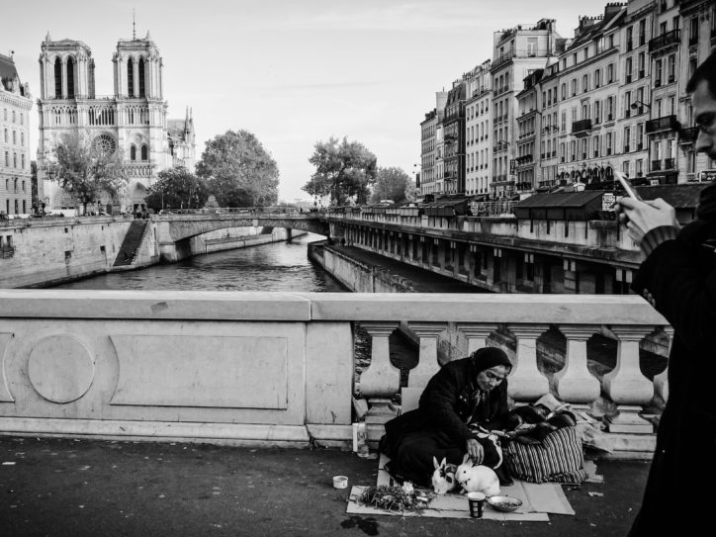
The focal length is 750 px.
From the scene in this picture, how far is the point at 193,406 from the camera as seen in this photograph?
481 cm

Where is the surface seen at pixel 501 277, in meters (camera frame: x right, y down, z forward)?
(6.12, 0.38, 32.12)

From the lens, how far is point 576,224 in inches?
932

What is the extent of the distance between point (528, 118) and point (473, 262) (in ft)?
113

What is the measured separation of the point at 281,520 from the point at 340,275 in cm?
5042

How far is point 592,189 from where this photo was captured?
32965 millimetres

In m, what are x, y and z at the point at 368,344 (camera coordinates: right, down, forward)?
(0.41, 3.01, 29.77)

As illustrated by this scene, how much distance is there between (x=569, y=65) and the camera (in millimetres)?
57990

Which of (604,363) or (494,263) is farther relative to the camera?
(494,263)

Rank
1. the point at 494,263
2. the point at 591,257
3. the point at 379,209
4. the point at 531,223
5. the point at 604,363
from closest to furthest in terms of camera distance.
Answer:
the point at 604,363, the point at 591,257, the point at 531,223, the point at 494,263, the point at 379,209

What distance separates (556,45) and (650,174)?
33.0 meters

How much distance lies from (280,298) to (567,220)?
22.9m

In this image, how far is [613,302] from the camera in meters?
4.50

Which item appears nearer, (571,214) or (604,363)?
(604,363)

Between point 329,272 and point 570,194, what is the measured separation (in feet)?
109

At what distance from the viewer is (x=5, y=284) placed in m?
47.7

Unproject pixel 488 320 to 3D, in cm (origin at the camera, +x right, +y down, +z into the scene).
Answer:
(79, 32, 461)

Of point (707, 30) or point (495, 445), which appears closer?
point (495, 445)

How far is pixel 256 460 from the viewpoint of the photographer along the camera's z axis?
449 centimetres

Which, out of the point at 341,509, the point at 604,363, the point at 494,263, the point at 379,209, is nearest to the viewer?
the point at 341,509

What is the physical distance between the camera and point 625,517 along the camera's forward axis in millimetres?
3779

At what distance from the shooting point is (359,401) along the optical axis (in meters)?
5.13

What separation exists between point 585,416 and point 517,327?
77 cm
